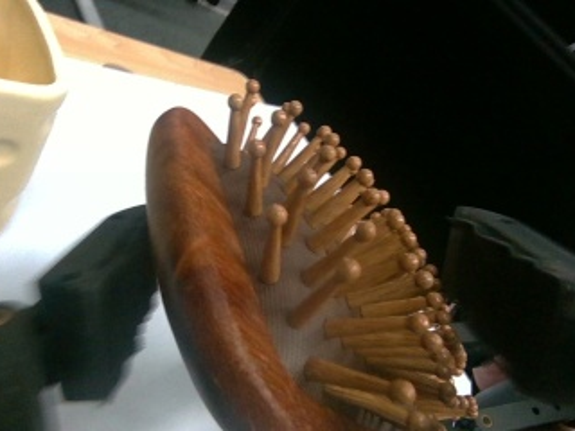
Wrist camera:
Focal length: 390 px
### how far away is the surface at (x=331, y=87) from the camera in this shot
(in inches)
51.7 in

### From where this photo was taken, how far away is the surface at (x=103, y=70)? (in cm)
35.4 cm

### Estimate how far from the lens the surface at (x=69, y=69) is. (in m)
0.325 m

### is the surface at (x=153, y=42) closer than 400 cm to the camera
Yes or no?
yes

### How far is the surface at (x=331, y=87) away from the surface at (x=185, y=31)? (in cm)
105.3 cm

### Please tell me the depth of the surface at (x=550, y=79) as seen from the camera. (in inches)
37.0 in

